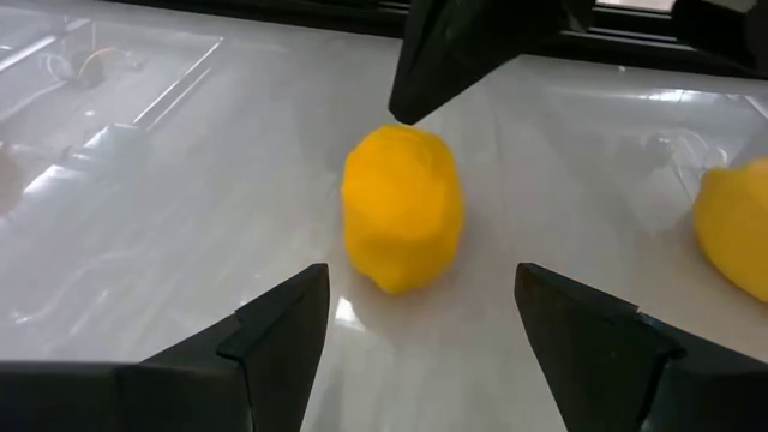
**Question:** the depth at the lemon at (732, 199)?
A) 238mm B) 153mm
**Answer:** B

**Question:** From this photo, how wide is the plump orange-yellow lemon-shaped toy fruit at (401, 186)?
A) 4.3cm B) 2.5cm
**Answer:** A

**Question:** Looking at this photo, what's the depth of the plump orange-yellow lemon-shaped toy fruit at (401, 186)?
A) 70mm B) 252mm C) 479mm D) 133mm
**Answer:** D

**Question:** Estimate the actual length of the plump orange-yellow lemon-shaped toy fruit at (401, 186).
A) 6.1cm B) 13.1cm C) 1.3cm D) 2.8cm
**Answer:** A

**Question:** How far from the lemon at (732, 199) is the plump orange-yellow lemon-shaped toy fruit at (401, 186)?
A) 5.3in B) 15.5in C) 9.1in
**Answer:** A

